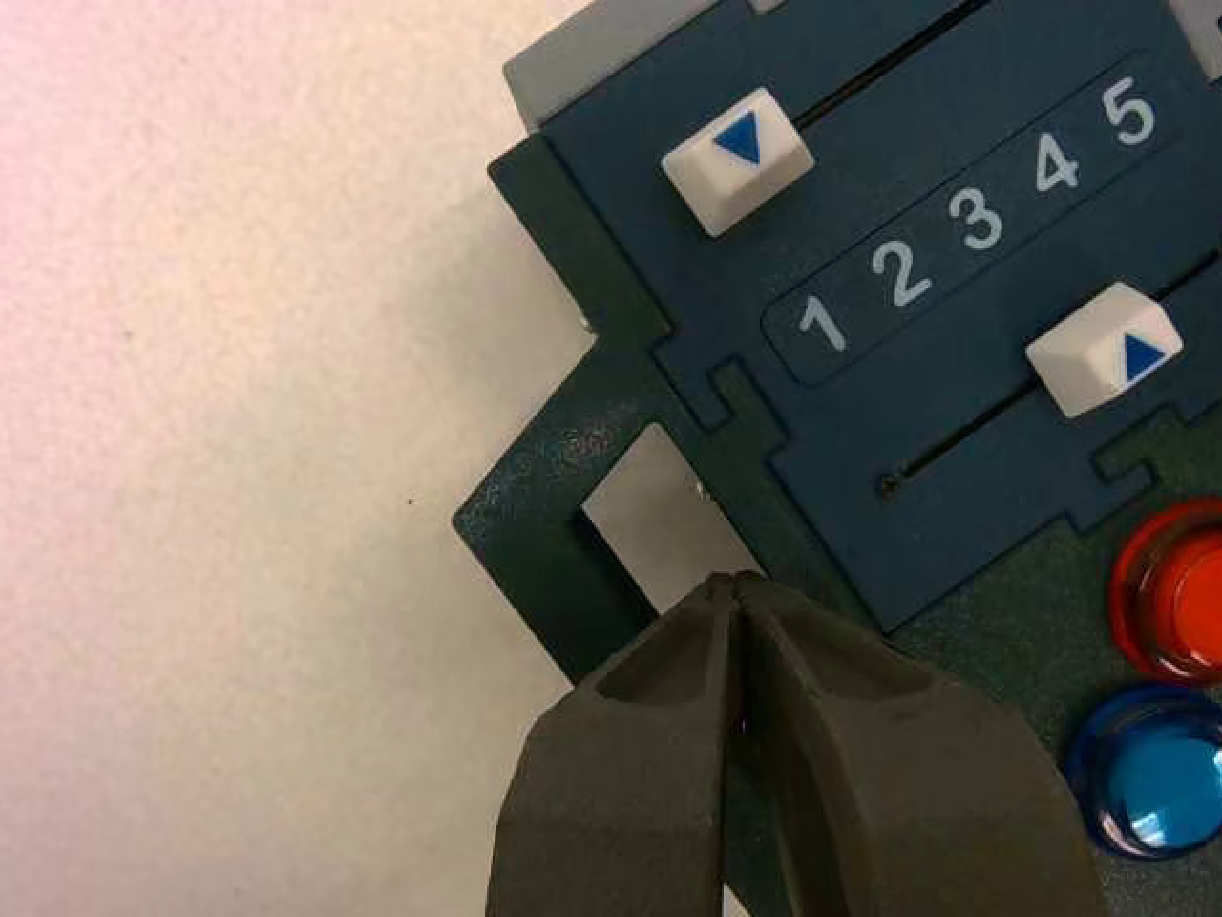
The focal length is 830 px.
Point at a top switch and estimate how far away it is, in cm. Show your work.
Pixel: (736, 163)
Endpoints: (686, 200), (791, 124)
Size in pixels = sqrt((791 - 686)**2 + (200 - 124)**2) = 130 px
Actual size ~ 1.7 cm
Depth = focal length * actual size / size in pixels = 830 * 1.7 / 130 = 10.9 cm
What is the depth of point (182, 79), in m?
0.192
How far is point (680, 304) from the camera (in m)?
0.121
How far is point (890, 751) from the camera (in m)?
0.077
